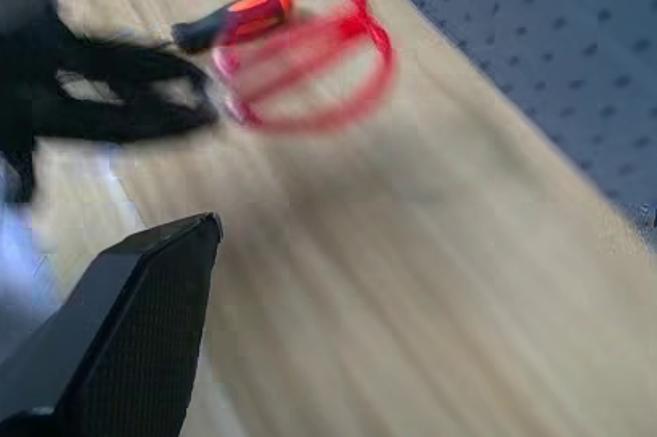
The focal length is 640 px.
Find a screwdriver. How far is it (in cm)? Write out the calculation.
Pixel: (243, 20)
Edges: (175, 42), (291, 3)
Size in pixels = sqrt((291 - 175)**2 + (42 - 3)**2) = 122 px
Real size ~ 8.3 cm
Distance = focal length * real size / size in pixels = 640 * 8.3 / 122 = 43.5 cm
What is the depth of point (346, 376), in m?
0.311
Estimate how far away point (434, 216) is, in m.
0.362
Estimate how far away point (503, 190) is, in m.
0.372
